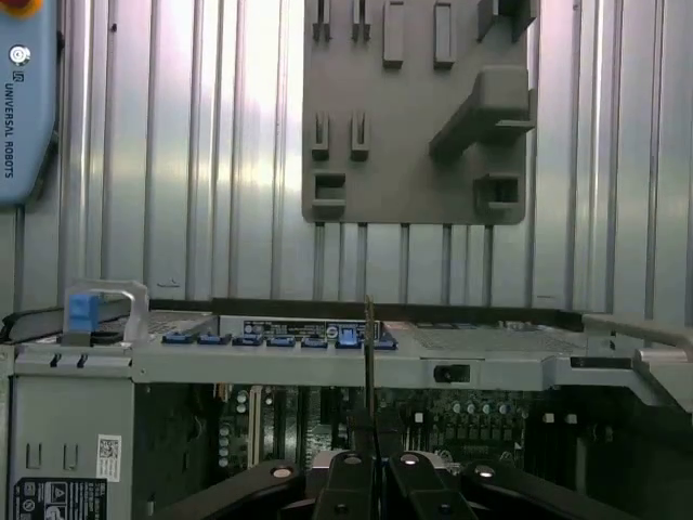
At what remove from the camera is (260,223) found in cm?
39.8

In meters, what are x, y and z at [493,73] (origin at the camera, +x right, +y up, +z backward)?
(0.089, 0.116, -0.257)

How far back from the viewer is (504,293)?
403mm

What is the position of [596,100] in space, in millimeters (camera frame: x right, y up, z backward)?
(241, 159, -406)

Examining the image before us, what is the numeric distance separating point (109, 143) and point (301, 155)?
0.178 metres

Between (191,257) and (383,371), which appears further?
(191,257)

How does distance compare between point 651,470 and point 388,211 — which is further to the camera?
point 388,211

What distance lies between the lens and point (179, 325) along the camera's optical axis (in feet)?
1.024

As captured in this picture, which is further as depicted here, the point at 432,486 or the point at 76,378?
the point at 76,378

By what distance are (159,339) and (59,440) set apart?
0.072 meters

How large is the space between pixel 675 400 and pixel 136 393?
300mm

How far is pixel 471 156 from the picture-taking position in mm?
396

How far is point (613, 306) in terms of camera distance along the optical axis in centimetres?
40.5

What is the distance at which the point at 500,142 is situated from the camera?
39.1 centimetres

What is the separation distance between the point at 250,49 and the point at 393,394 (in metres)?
0.344

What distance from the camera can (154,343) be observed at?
0.809 ft

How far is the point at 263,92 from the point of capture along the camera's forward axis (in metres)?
0.398

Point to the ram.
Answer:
(368, 359)
